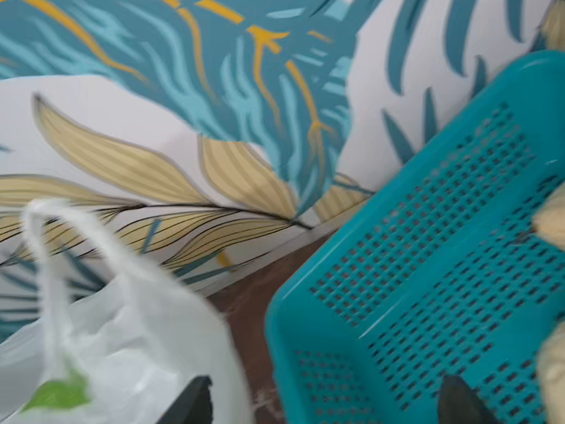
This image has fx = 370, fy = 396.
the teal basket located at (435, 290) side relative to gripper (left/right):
Right.
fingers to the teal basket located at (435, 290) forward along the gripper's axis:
23 centimeters.
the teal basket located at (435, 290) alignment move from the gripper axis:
11 centimeters right and 17 centimeters down.
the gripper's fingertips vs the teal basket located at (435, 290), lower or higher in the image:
Lower.
